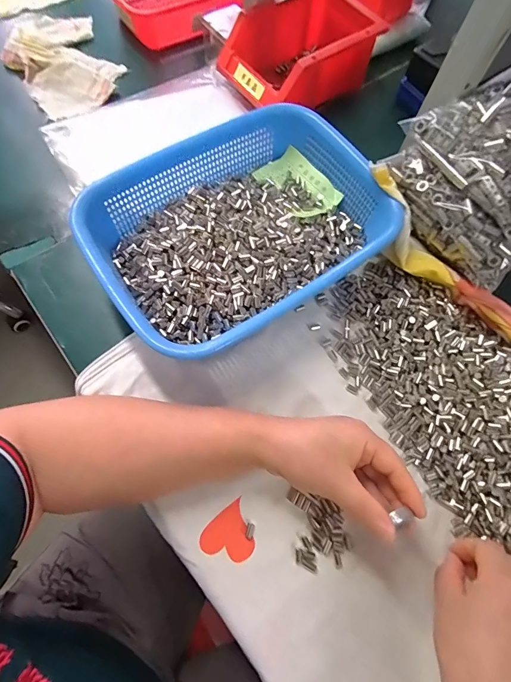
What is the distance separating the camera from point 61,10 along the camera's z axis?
1.774 ft

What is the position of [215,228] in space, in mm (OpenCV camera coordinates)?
(-41, -116, 362)

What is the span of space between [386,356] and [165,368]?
22.3cm

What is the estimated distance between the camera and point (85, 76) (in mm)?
472

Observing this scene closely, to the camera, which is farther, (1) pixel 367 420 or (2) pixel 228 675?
(2) pixel 228 675

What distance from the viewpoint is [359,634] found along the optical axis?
28.3cm

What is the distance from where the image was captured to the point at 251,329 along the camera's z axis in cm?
29.5

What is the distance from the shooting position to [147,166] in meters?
0.35

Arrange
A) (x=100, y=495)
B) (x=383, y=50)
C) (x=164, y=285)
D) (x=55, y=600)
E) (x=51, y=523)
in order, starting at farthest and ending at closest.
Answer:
(x=383, y=50)
(x=51, y=523)
(x=55, y=600)
(x=164, y=285)
(x=100, y=495)

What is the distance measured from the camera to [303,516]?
30.8 cm

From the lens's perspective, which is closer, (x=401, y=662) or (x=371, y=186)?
(x=401, y=662)

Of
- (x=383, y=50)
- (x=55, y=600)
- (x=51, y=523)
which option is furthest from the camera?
(x=383, y=50)

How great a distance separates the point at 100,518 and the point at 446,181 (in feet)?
1.76

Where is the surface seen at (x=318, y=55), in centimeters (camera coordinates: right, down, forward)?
(7.4, -33.2, 41.0)

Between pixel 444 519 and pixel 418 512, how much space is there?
8.3cm

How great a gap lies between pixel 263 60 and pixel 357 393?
475mm

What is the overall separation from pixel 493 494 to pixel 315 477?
0.594 feet

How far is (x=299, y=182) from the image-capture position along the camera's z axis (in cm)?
41.1

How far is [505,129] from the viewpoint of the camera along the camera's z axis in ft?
1.01

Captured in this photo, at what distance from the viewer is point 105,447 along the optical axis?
0.26 meters

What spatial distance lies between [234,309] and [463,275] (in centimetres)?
23.2

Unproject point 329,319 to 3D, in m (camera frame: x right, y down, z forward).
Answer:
(0.079, -0.023, 0.378)
